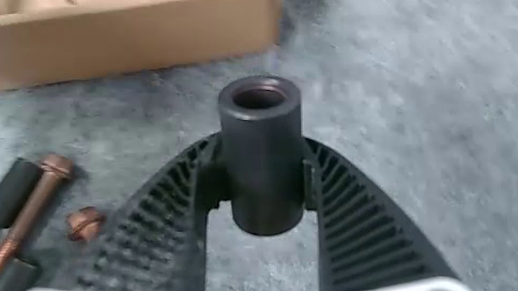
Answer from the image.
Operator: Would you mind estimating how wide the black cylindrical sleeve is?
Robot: 20 mm.
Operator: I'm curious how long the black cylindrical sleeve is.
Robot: 41 mm.
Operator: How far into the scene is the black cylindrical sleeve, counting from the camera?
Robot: 118 mm.
